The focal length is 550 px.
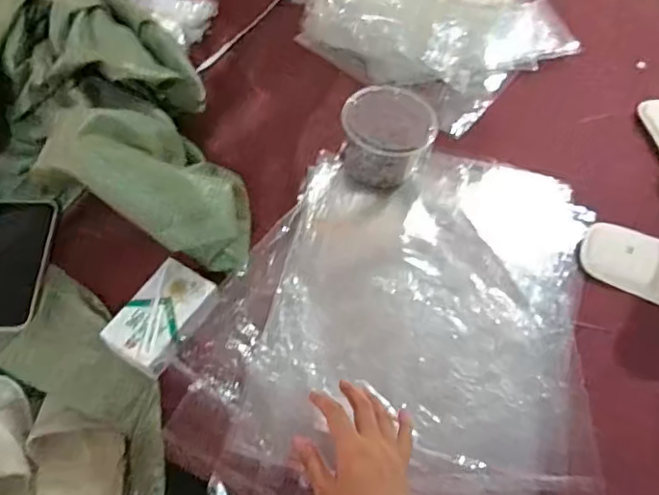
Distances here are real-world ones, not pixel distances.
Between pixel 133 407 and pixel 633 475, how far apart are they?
491 mm

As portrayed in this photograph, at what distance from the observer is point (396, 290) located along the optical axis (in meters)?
0.62

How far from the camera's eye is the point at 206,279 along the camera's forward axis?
0.59 m

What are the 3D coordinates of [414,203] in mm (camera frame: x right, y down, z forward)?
(104, -53, 678)

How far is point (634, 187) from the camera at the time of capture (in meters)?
0.71

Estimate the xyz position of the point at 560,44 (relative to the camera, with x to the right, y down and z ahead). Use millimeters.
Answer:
(341, -299, 818)

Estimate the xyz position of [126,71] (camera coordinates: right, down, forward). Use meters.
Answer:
(-0.216, -0.187, 0.590)

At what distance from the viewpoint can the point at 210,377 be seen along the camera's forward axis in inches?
21.73

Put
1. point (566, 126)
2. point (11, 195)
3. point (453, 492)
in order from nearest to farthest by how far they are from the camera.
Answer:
point (453, 492) → point (11, 195) → point (566, 126)

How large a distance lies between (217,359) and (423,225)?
0.916 ft

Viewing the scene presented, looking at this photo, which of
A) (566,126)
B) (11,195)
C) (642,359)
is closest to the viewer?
(642,359)

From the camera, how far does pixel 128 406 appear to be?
549mm

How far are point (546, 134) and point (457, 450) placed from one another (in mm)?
437

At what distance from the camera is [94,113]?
553mm

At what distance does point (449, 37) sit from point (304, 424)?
1.831ft

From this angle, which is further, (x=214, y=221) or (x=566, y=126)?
(x=566, y=126)

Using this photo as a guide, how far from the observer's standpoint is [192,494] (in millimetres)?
560

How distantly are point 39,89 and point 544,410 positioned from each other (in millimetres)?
637

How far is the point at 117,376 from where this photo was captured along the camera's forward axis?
0.56 meters

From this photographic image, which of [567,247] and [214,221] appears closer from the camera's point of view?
[214,221]

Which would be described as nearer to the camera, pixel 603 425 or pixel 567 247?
pixel 603 425

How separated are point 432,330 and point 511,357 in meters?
0.09

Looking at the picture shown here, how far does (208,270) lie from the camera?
0.61m
